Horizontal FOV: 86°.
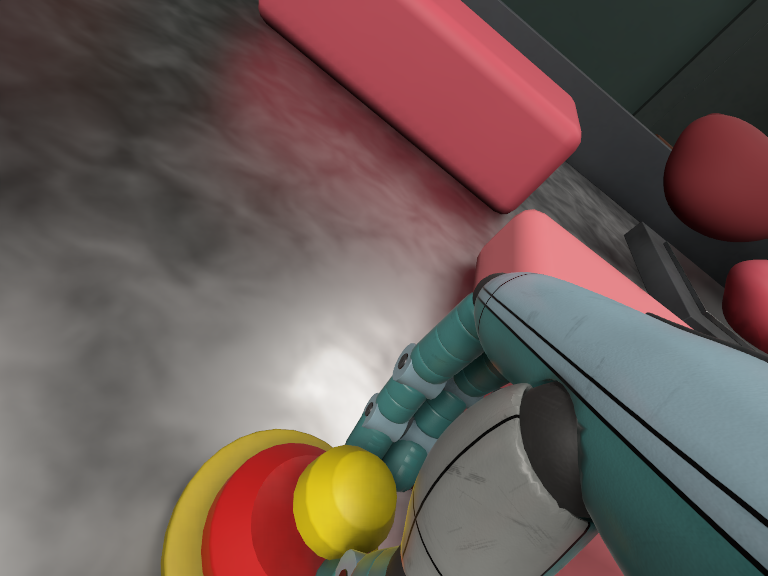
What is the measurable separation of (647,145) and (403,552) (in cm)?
128.9

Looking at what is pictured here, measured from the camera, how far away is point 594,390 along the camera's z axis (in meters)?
0.075

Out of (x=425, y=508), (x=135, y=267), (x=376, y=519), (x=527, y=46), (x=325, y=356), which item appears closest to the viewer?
(x=425, y=508)

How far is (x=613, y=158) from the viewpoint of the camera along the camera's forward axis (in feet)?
3.711

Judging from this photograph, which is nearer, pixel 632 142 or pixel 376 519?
pixel 376 519

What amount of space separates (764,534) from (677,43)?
3.231 m

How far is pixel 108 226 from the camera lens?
10.36 inches

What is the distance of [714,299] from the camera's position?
829 millimetres

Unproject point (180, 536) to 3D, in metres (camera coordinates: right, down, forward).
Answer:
(-0.089, 0.108, 0.180)

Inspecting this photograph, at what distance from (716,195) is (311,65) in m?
0.705

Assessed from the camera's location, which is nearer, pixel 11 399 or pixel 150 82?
pixel 11 399

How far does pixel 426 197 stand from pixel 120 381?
414 millimetres

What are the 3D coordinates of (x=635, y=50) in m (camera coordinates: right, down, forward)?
(1.508, -1.424, 2.470)

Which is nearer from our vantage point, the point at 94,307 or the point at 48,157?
the point at 94,307

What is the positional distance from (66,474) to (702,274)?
1.135 meters

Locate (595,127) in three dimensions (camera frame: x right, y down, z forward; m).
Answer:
(0.564, -0.428, 1.099)

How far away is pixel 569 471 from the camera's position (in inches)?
2.97

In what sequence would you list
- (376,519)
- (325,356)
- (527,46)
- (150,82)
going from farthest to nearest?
1. (527,46)
2. (150,82)
3. (325,356)
4. (376,519)

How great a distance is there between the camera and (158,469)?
7.81 inches

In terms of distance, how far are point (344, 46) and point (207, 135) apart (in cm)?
29.1

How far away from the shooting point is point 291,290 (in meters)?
0.314

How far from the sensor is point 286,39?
0.595 metres

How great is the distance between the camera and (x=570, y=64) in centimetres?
103.3
